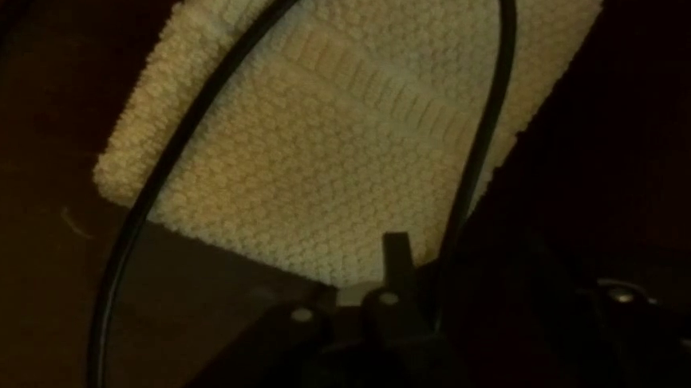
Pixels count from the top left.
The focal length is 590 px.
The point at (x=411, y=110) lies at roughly 192 mm from the camera.
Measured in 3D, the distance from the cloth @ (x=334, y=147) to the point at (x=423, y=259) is 56 mm.
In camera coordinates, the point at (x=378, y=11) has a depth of 177 mm.
